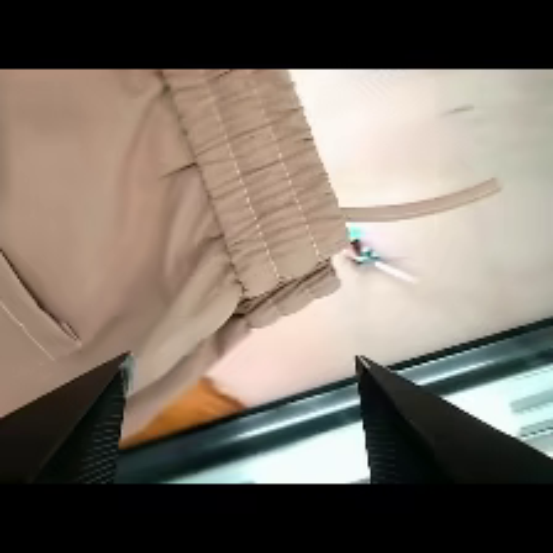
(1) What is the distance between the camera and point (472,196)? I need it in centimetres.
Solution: Approx. 31.3 centimetres
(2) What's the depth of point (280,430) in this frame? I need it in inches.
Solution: Approx. 13.4 inches
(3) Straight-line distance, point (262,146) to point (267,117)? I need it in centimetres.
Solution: Approx. 1.5 centimetres
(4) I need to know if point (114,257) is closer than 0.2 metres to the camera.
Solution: No
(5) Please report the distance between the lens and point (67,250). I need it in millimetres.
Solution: Approx. 314 millimetres
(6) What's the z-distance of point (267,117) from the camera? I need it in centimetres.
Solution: Approx. 29.7 centimetres
